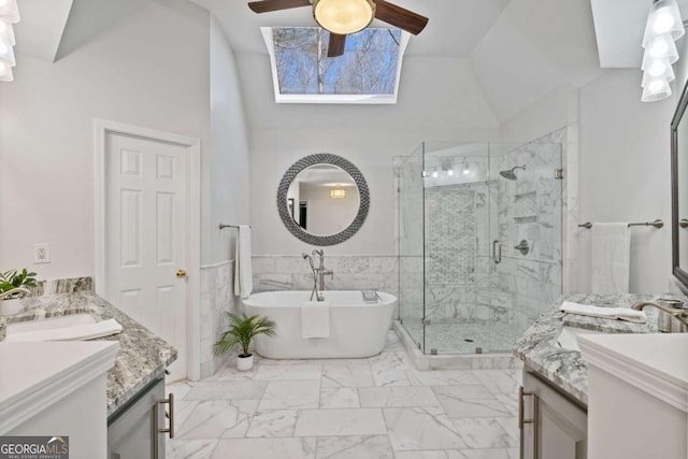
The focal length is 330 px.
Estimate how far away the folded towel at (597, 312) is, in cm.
144.3
